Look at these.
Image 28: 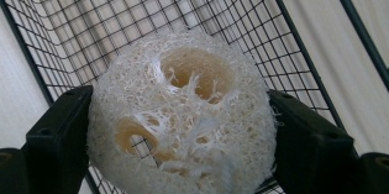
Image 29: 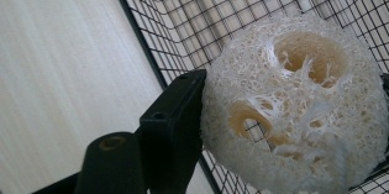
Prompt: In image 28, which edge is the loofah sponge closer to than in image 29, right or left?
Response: left

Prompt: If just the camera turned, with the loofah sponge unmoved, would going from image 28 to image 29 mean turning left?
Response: yes

